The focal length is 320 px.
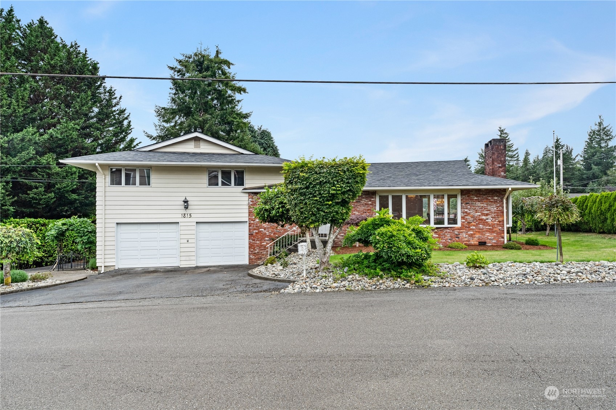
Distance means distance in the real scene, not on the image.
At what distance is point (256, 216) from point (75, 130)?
816 inches

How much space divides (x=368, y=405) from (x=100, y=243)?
14220 millimetres

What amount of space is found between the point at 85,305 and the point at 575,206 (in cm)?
1375

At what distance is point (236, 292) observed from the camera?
27.4ft

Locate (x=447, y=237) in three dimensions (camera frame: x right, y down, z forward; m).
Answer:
(6.49, 1.54, 14.85)

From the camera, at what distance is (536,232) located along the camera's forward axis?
24172 mm

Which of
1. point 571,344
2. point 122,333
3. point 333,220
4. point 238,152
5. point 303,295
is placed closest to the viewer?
point 571,344

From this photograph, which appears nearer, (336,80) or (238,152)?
(336,80)

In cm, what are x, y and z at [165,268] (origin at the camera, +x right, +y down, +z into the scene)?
(-624, 276, 1396)

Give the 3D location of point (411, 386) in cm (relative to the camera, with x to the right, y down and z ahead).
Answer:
(109, 192, 337)

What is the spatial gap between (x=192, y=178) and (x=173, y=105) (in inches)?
806

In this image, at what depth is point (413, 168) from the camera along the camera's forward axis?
1789cm

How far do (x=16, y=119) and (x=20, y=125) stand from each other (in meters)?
0.50

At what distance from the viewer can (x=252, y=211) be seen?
14.1 meters

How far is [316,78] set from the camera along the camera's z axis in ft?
31.1

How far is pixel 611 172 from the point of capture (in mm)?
45594

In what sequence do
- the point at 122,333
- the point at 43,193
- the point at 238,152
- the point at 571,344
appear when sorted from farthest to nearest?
1. the point at 43,193
2. the point at 238,152
3. the point at 122,333
4. the point at 571,344

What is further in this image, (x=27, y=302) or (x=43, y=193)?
(x=43, y=193)

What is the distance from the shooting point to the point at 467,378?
3.52 m

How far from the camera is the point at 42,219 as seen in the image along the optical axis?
1518cm

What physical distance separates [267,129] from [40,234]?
29.3m

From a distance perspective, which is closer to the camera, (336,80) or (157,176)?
(336,80)

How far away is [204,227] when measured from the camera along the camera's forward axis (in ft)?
47.7
